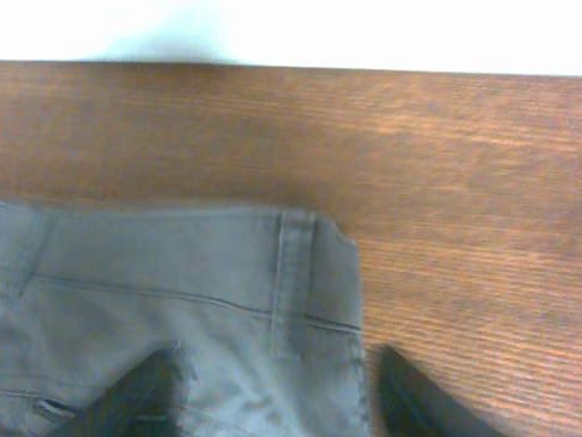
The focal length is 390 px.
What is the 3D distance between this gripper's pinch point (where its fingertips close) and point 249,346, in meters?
0.08

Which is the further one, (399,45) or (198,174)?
(198,174)

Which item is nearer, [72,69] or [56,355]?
[56,355]

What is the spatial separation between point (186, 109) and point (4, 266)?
0.432 ft

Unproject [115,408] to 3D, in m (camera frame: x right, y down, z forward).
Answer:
(-0.027, 0.030, 0.060)

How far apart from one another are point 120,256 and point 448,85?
0.591 feet

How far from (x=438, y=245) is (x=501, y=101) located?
73 mm

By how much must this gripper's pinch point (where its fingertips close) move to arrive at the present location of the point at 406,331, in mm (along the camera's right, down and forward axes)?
(53, 13, 72)

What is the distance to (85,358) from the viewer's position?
0.18 m

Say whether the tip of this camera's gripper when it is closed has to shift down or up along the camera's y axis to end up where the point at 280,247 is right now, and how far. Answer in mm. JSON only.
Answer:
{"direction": "up", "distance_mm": 22}

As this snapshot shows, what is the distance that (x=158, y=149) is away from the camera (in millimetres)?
214

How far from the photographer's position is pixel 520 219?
168 mm

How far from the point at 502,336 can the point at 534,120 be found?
9.4 cm

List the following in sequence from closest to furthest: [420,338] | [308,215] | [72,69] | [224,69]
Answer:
1. [420,338]
2. [308,215]
3. [224,69]
4. [72,69]

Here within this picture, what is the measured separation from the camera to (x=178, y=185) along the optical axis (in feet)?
0.68

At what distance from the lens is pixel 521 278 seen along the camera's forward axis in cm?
16.2

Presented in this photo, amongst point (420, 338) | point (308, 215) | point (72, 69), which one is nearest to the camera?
point (420, 338)

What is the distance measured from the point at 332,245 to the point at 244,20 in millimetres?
114

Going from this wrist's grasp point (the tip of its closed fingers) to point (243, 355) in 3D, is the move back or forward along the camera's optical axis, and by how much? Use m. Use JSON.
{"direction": "forward", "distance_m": 0.074}

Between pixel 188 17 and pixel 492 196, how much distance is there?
0.16 metres

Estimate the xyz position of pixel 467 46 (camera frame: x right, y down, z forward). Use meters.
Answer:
(0.078, -0.076, 0.176)

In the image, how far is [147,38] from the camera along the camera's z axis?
0.21 metres

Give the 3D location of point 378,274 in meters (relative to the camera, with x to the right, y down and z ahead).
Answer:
(0.038, 0.025, 0.174)

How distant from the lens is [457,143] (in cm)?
18.1

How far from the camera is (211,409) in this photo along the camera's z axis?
0.17m

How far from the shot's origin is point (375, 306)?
17.1 cm

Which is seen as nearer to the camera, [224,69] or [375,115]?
[375,115]
